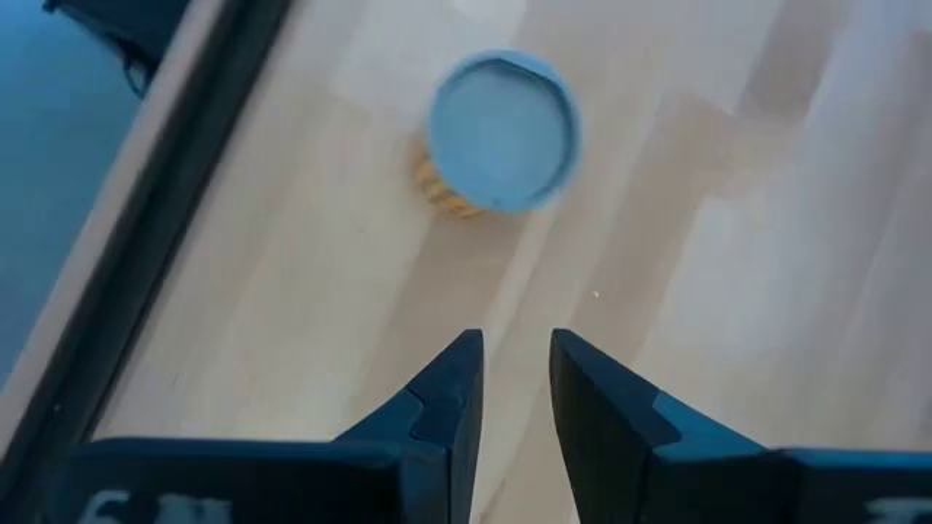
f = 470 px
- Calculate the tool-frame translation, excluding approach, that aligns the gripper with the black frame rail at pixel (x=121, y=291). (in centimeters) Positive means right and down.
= (-15.9, 2.2)
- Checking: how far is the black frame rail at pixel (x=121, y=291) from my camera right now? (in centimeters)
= 19.9
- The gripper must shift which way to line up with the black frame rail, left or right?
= left
